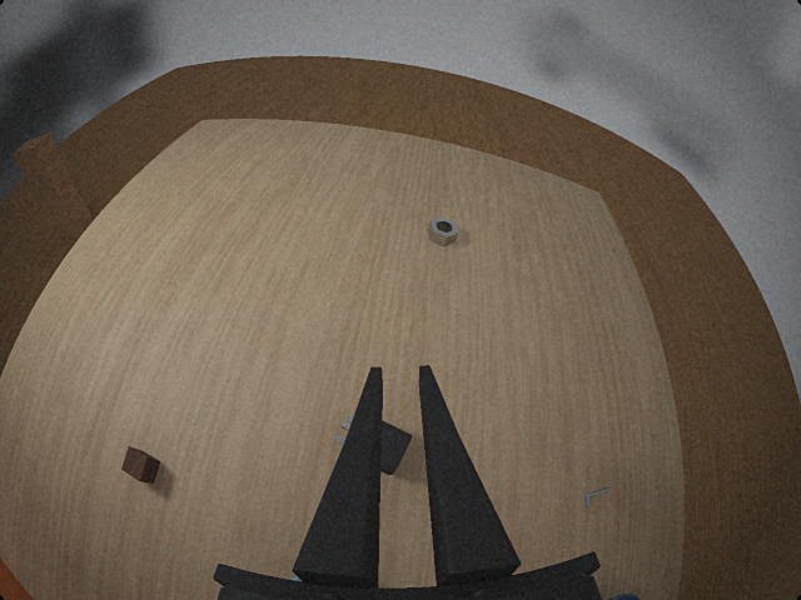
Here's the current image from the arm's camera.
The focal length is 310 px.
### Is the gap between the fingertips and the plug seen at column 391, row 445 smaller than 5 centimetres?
no

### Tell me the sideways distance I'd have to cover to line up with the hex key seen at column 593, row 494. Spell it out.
right: twenty-two centimetres

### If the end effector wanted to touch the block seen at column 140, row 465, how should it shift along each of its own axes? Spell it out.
left: twenty-five centimetres / down: thirteen centimetres / back: zero centimetres

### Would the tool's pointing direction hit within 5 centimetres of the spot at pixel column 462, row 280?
no

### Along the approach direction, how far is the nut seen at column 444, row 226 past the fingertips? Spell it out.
thirty-three centimetres

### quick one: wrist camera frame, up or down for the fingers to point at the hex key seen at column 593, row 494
down

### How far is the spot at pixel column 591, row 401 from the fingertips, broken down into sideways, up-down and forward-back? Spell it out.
right: twenty-four centimetres / down: fifteen centimetres / forward: twelve centimetres

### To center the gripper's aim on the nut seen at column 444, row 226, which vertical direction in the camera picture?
up

